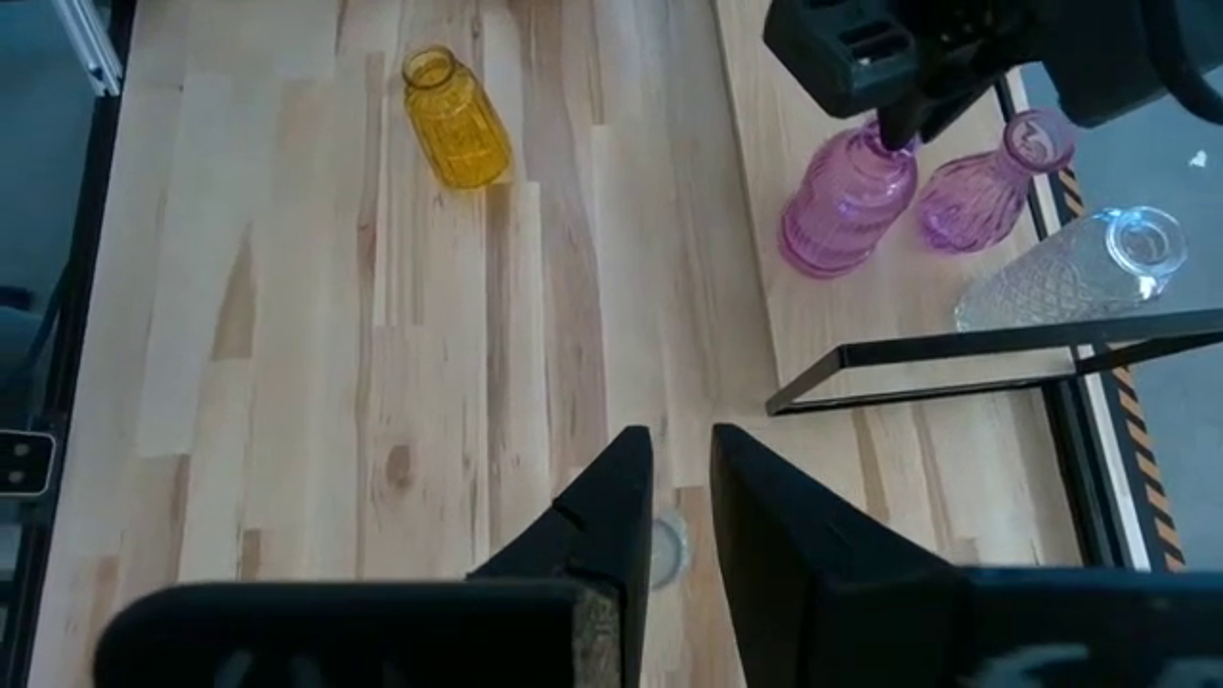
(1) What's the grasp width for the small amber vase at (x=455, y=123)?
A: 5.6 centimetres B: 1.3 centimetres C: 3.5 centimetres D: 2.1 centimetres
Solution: A
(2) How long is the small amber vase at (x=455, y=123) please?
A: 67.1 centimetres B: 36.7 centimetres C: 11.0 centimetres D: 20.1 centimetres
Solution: C
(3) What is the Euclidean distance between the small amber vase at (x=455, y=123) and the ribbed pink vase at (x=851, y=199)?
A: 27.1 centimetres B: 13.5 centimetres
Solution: A
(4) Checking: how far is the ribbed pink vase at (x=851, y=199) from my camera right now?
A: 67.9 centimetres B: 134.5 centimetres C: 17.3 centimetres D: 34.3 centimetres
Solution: D
